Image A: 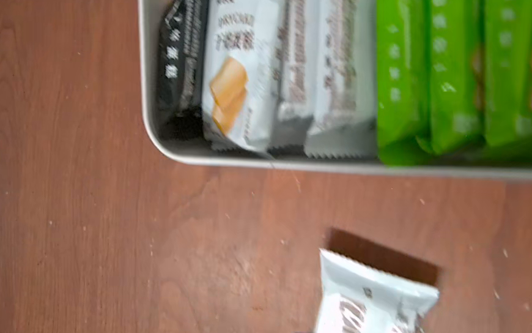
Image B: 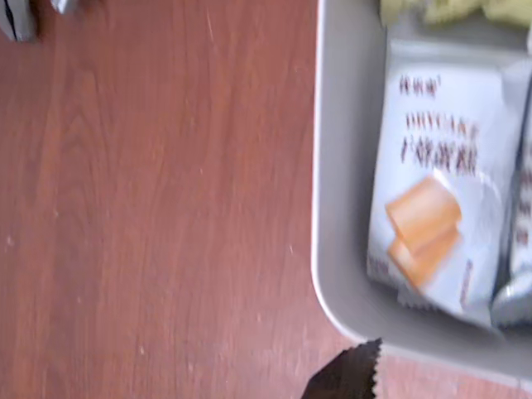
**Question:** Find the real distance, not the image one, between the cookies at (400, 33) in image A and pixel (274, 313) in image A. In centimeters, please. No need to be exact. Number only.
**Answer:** 15

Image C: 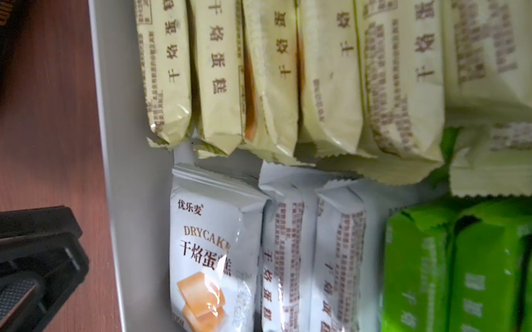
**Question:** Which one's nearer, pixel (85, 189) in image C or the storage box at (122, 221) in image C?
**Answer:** storage box at (122, 221) in image C

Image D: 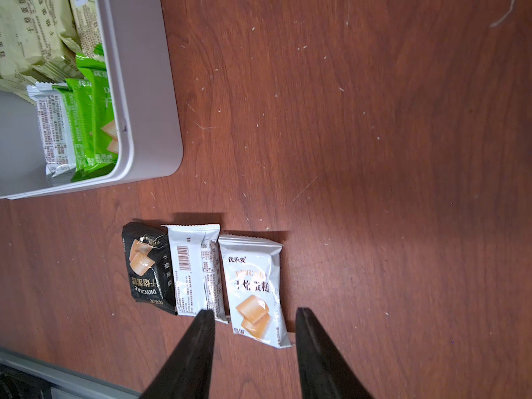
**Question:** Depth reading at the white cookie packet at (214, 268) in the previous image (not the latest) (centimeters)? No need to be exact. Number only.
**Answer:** 12

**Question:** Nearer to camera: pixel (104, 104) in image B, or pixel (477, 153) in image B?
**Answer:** pixel (477, 153) in image B

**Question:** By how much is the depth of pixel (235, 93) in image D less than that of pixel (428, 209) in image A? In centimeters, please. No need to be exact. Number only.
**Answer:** 3

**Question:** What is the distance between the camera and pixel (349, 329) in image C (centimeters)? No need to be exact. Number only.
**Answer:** 11

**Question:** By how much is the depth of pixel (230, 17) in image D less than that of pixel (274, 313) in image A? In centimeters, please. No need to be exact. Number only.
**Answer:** 7

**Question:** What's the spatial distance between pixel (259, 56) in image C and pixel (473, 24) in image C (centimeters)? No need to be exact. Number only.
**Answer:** 6

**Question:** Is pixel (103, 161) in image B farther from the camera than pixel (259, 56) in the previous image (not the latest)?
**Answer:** yes

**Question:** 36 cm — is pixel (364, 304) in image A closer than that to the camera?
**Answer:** yes

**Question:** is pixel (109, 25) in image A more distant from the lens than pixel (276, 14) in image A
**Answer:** yes

